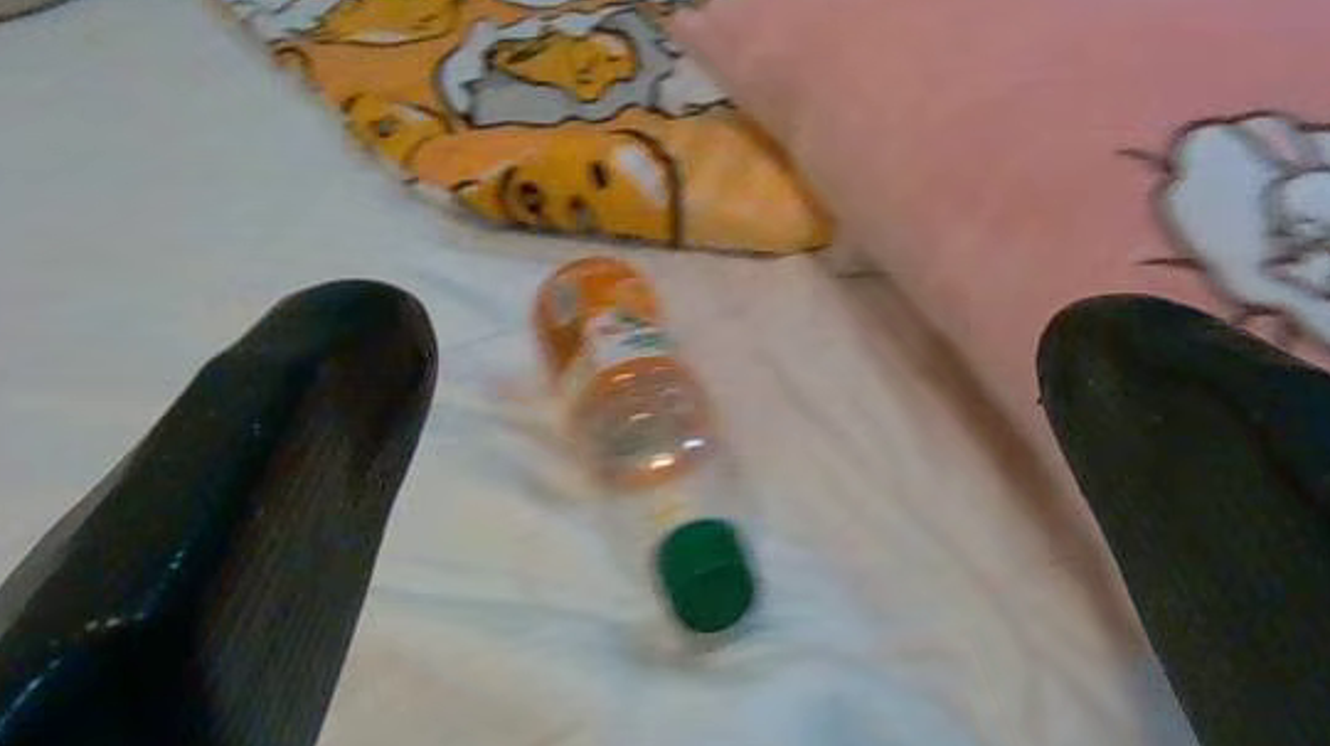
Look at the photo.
**Along a one-metre shelf, which could you line up fewer of, end to end: the green cap near (700, 560) or the small bottle near (641, 429)?**
The small bottle.

**Suppose a life-size photo of the small bottle near (641, 429) is scaled to the real-world size of the green cap near (700, 560). Does it get enlarged?**
No.

